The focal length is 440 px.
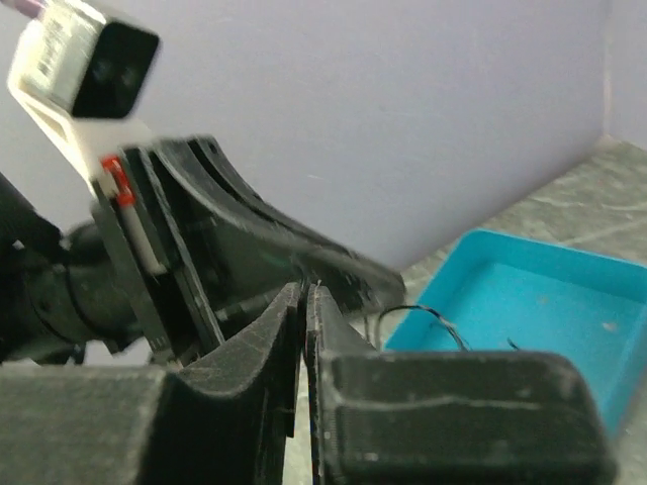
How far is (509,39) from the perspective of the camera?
45.9cm

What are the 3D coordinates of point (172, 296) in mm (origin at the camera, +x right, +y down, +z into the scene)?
(-63, 23, 183)

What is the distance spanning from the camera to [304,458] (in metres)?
0.45

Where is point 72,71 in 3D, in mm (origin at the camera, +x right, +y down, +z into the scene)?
(-94, -64, 162)

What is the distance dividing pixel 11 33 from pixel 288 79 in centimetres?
22.2

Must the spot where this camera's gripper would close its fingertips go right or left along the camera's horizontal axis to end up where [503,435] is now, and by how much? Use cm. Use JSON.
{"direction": "right", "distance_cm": 1.8}

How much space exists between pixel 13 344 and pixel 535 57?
1.748ft

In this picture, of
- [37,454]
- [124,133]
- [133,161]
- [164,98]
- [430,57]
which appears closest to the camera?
[37,454]

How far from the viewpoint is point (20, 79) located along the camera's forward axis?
168 mm

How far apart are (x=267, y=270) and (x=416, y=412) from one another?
15.6cm

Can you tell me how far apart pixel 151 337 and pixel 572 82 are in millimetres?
546

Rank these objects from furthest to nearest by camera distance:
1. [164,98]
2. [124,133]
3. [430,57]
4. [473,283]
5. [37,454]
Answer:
[473,283], [430,57], [164,98], [124,133], [37,454]

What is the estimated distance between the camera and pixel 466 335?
0.46 m

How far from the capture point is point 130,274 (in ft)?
0.56

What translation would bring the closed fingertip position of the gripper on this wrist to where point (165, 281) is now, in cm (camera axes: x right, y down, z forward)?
(-6.0, -0.2, 3.2)

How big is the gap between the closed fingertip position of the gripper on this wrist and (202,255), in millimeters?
56

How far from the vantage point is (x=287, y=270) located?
18.4cm

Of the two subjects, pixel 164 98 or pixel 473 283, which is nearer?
pixel 164 98

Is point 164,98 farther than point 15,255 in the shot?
Yes

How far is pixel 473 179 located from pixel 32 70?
48.2 centimetres

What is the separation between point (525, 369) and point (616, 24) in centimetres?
59.1

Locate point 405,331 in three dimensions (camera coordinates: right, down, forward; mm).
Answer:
(83, 90, 442)

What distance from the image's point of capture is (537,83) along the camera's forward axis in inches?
19.65

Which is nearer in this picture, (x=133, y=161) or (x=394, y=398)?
(x=394, y=398)

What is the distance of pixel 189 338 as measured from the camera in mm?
184

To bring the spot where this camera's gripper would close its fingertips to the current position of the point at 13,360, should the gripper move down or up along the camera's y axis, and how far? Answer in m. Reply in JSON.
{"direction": "down", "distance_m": 0.039}

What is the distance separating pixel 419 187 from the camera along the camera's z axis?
1.726ft
